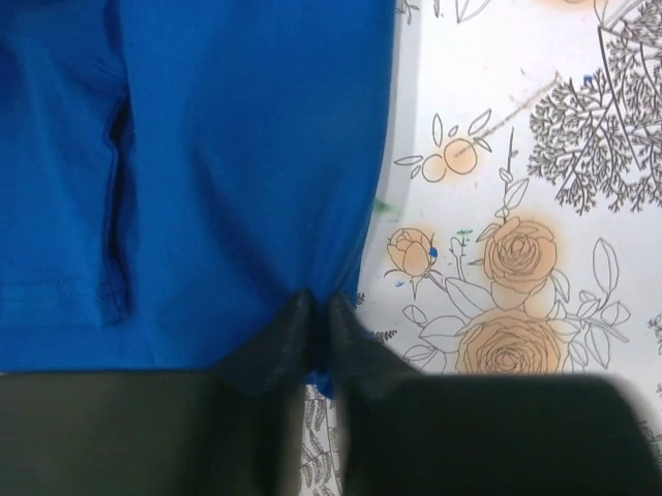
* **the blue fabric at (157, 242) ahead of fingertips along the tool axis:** 0.013 m
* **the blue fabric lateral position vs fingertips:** 0.058 m left
